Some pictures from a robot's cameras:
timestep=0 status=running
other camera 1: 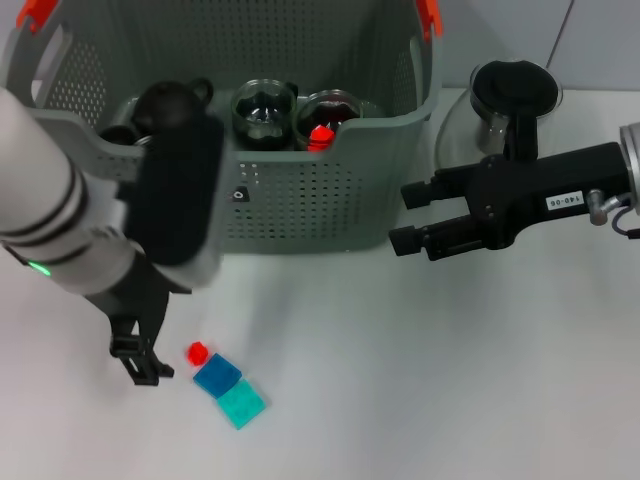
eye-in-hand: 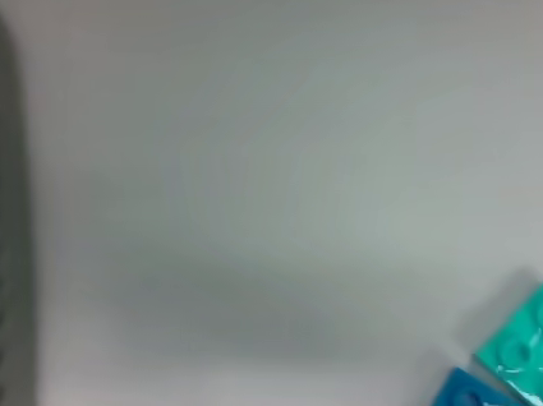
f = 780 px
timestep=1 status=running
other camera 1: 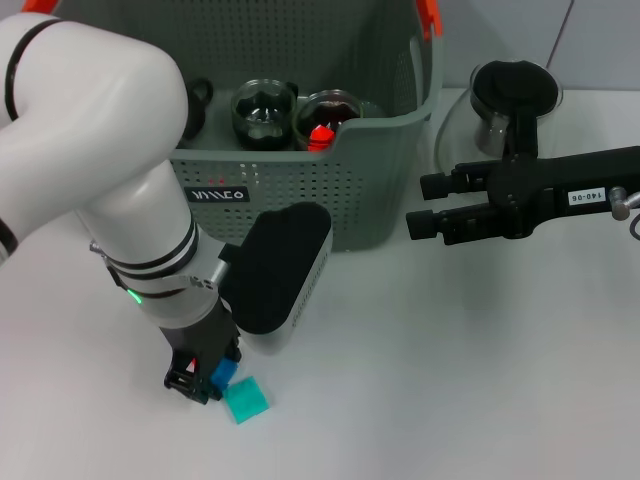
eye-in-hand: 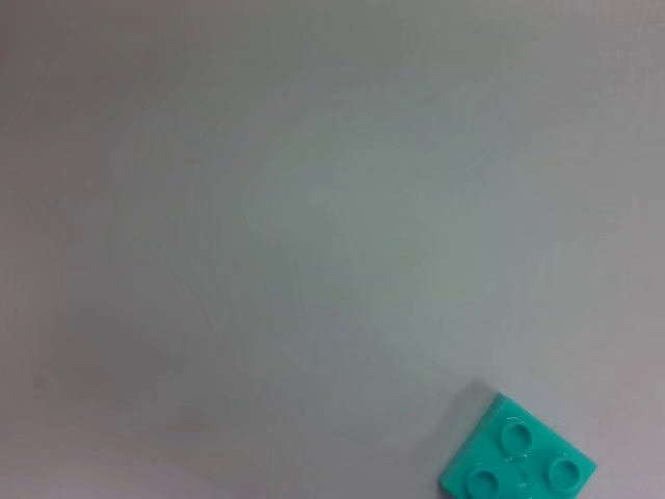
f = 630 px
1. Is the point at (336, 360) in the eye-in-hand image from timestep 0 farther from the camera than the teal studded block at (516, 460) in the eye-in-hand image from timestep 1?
Yes
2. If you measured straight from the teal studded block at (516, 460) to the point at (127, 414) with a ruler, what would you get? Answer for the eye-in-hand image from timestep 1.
4.6 inches
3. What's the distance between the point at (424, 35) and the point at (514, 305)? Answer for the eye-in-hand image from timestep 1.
3.5 inches
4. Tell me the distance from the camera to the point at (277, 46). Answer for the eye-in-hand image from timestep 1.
8.0 inches
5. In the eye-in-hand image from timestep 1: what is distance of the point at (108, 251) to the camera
7.8 inches
